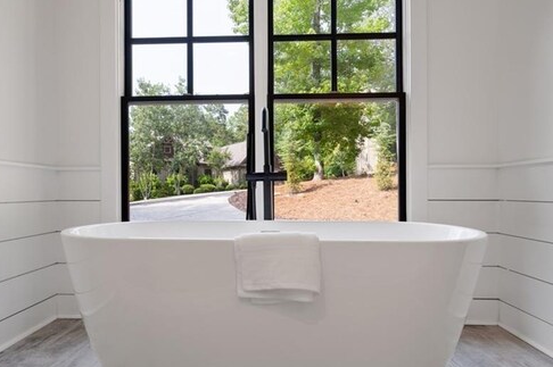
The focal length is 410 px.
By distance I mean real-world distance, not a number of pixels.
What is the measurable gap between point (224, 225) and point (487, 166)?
1557mm

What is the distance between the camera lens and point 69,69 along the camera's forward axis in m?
2.51

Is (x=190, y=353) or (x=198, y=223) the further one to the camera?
(x=198, y=223)

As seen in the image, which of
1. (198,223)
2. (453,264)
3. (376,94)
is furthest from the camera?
(376,94)

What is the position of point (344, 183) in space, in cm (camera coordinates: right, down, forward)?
(41, 0, 257)

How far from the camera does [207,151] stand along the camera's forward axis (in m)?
2.62

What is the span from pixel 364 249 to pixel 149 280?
0.64 m

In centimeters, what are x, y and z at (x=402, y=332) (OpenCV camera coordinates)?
(37, 44, 120)

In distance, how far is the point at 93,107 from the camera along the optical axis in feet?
8.20

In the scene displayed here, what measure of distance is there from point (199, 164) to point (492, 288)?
6.22 feet

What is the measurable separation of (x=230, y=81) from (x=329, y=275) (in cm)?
176

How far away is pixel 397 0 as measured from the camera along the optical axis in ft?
8.59

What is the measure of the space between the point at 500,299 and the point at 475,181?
2.29 ft

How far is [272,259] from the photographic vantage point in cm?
115

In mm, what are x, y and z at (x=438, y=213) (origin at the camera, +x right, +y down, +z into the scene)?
(946, 176, 2448)

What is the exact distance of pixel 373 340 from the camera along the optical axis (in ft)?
3.94

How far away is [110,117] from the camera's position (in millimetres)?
2495

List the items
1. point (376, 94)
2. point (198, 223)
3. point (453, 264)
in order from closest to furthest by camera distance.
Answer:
1. point (453, 264)
2. point (198, 223)
3. point (376, 94)

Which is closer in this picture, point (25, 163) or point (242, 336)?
point (242, 336)

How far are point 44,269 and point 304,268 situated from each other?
6.32 feet

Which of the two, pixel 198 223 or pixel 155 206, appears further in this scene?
pixel 155 206

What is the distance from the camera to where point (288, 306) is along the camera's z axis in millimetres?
1187

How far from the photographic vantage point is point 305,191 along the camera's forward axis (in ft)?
8.46
